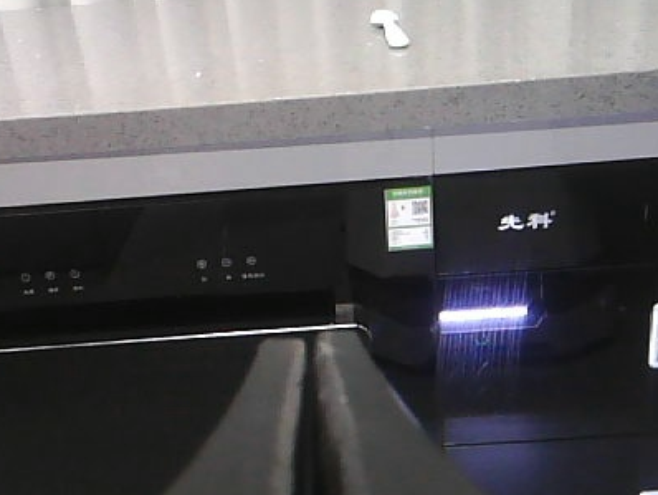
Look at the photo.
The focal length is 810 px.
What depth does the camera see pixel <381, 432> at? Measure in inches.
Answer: 3.6 inches.
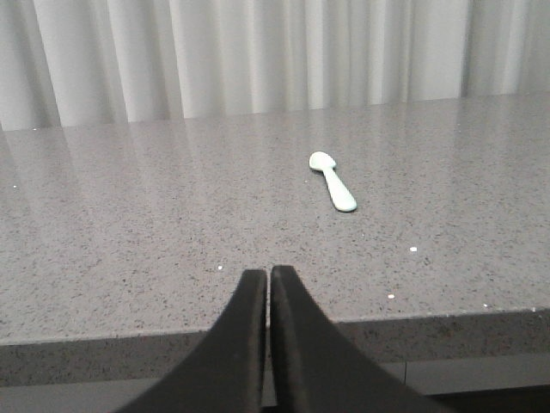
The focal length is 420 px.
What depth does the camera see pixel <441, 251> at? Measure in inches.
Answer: 13.9 inches.
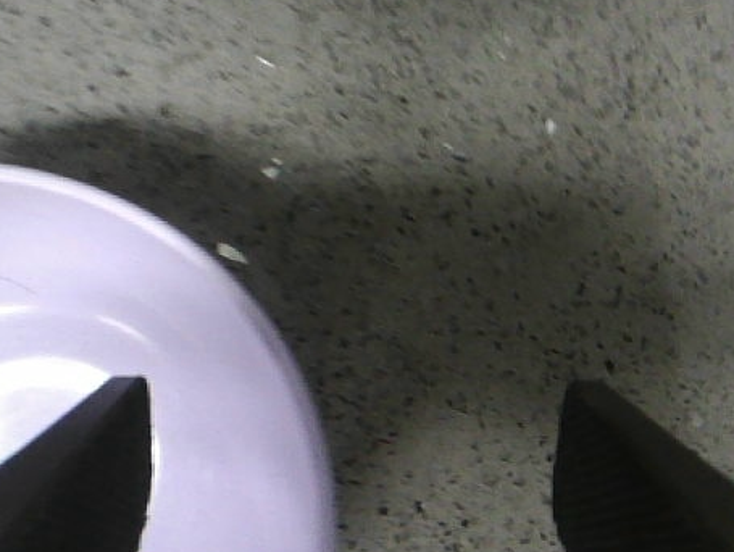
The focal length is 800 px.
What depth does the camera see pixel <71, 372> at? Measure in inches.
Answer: 7.4 inches.
